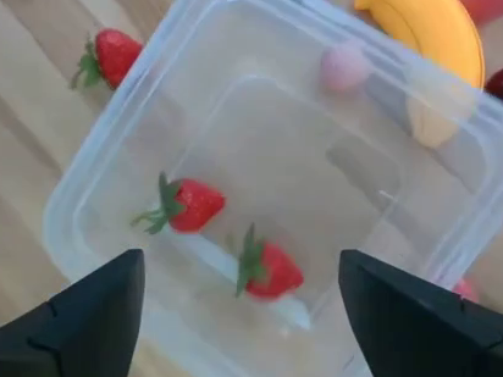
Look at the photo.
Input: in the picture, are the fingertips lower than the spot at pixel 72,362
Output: No.
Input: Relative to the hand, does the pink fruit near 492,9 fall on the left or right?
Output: Right, as far as I can tell.
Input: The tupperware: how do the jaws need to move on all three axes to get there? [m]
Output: Estimate: 0.007 metres to the left, 0.017 metres up and 0.155 metres forward.
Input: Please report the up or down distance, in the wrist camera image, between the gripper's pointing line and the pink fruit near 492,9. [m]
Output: Go 0.076 metres up.
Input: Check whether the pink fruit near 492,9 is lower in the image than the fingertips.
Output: No.
